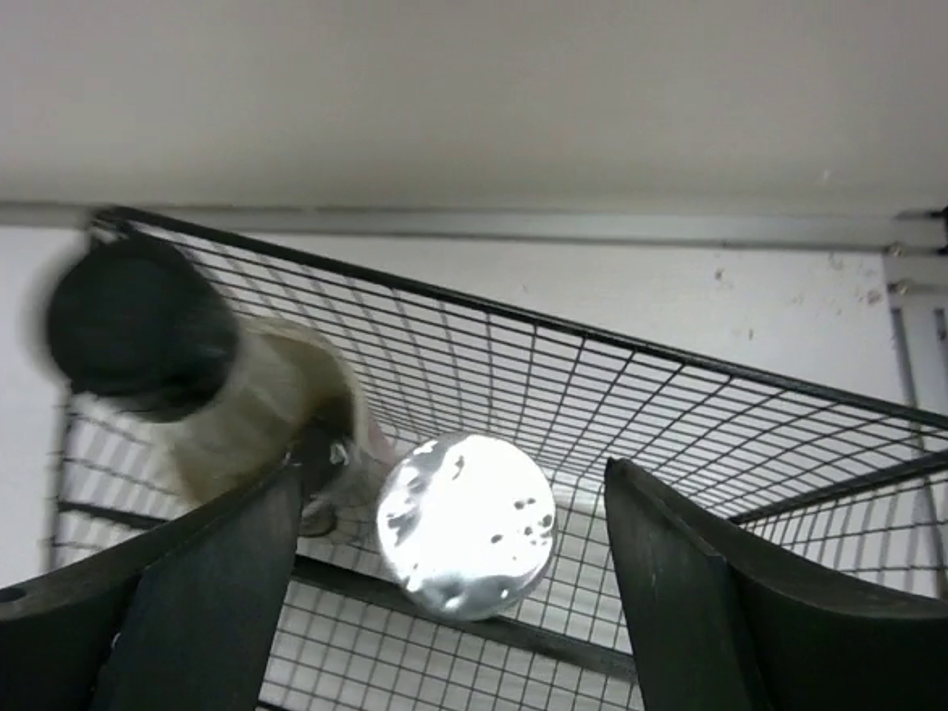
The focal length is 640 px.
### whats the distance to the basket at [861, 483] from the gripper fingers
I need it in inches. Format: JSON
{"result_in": 5.9}

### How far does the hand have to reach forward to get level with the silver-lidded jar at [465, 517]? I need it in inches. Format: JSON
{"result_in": 0.7}

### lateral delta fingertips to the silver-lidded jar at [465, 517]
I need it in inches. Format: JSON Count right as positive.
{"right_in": 0.1}

